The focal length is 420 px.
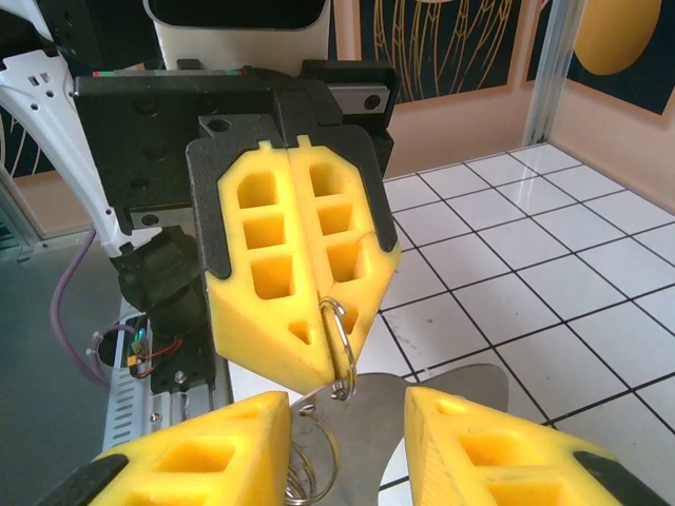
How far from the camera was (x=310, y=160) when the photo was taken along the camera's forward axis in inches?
4.47

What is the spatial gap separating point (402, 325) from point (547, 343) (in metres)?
0.169

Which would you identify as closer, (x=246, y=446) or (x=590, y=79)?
(x=246, y=446)

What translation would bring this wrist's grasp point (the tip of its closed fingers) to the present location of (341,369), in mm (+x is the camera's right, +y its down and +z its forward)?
(-1, -8, 5)

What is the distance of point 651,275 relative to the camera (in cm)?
55.0

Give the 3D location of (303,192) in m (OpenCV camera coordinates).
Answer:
(-0.009, -0.017, 0.109)

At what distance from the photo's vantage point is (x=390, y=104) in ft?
0.506

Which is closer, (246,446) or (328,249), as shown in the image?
(246,446)

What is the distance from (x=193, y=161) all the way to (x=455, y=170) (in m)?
0.755

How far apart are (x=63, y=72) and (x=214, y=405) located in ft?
1.191

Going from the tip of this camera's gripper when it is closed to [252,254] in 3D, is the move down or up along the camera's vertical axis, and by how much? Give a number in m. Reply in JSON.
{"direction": "up", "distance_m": 0.035}

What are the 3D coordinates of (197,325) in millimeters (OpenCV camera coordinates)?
(-173, 84, 515)

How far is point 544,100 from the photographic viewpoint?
86.1cm

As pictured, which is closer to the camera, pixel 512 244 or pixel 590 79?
pixel 512 244

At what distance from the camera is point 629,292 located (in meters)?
0.530

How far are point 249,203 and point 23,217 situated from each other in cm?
76.3

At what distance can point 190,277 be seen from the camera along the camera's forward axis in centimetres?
46.4

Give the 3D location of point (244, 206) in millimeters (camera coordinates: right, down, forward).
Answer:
(-24, -13, 109)

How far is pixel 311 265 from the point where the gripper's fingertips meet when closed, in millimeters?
35

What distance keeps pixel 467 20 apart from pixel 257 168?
2.567ft

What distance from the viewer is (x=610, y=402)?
0.421 meters

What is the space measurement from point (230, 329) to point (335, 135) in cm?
6.1

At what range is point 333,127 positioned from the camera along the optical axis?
121 millimetres

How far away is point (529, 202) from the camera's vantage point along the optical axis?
0.700m

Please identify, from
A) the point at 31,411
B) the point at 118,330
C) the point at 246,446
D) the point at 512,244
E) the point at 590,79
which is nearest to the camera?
the point at 246,446

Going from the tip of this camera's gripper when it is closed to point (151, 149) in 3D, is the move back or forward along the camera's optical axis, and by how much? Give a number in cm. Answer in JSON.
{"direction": "forward", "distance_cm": 3.1}

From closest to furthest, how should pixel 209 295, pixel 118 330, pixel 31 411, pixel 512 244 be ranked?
pixel 209 295
pixel 31 411
pixel 118 330
pixel 512 244
